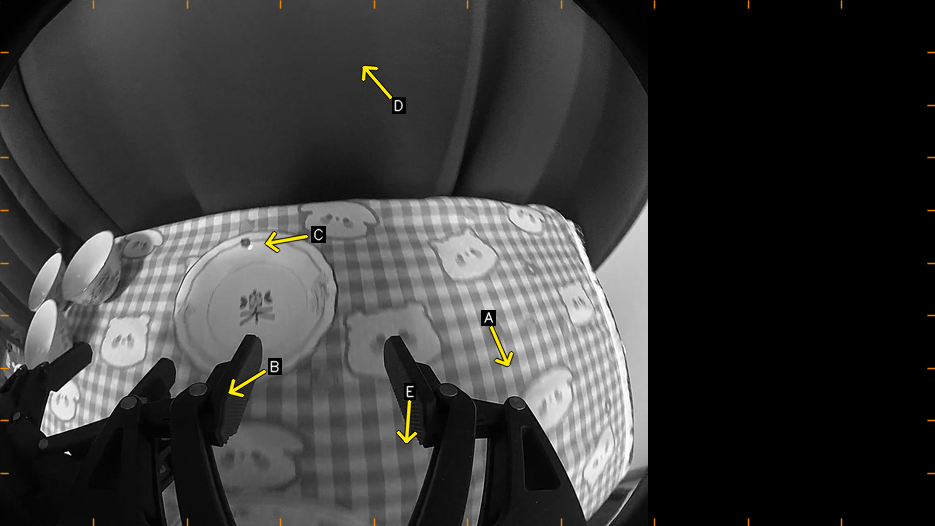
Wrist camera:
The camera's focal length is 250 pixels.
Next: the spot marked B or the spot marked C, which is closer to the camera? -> the spot marked B
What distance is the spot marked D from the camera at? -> 19.1 cm
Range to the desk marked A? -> 20.9 cm
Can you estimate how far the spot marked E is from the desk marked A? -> 14.2 cm
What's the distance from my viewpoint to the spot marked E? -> 18.2 cm
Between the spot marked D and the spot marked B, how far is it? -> 29.6 cm
